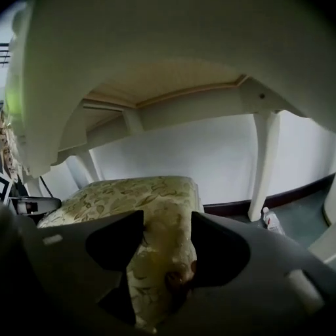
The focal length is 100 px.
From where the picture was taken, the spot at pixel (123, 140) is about 0.49 m away.
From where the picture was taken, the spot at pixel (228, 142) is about 0.37 m away.
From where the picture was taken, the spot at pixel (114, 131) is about 0.36 m away.
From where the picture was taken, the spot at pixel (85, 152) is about 0.48 m away.
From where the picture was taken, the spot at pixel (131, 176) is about 0.57 m away.
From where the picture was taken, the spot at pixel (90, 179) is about 0.55 m away.
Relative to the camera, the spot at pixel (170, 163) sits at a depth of 0.48 m.
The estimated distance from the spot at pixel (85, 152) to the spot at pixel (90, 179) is 0.18 m.
